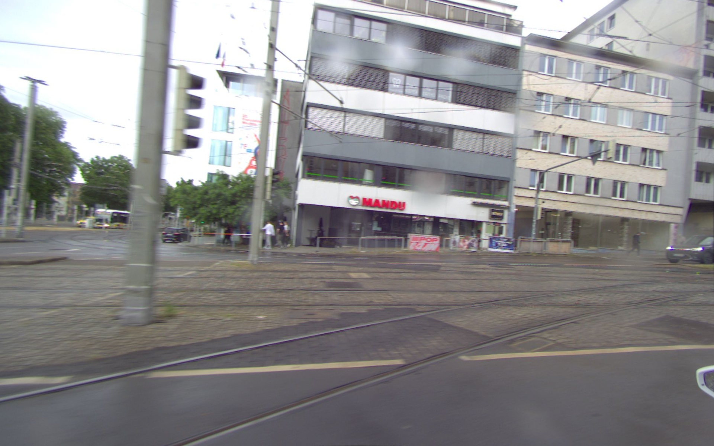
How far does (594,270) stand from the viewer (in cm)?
1299

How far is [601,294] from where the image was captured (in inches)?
317

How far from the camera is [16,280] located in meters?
7.53

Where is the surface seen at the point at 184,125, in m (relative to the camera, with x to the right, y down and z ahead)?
(-2.37, -1.30, 4.95)

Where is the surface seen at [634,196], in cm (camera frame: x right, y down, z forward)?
(2174, -225, 2901)

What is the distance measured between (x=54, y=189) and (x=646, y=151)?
96802 mm

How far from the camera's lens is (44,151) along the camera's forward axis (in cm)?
6549

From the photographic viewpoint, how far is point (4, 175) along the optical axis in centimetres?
5819

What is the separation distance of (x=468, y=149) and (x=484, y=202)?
12.4ft

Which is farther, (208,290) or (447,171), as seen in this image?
(447,171)

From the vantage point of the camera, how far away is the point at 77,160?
245 ft

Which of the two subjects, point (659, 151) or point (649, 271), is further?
point (659, 151)

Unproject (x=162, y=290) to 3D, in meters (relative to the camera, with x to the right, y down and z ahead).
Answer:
(-3.83, 1.21, 7.11)

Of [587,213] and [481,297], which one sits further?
[587,213]

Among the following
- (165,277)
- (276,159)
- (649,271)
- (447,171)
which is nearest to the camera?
(165,277)

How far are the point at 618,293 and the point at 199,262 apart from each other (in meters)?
11.8

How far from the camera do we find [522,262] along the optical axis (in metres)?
15.0

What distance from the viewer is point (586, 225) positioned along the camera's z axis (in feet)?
123

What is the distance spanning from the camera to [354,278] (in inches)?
361

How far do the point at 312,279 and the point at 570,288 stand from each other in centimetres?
620

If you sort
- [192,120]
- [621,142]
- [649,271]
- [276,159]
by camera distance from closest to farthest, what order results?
[192,120]
[649,271]
[621,142]
[276,159]

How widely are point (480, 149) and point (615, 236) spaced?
1949cm

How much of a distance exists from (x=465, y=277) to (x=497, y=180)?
20.0m
